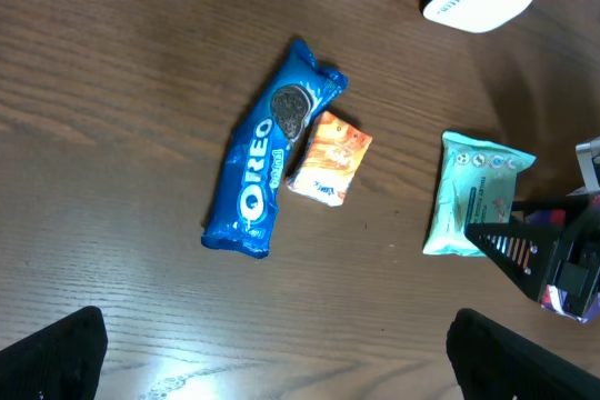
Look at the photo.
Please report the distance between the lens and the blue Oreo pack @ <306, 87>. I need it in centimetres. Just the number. 30.5
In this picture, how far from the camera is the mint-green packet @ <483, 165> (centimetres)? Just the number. 37.6
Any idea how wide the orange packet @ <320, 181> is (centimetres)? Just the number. 5.0
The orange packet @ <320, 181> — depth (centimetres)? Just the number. 31.8
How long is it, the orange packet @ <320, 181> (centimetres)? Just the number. 7.1
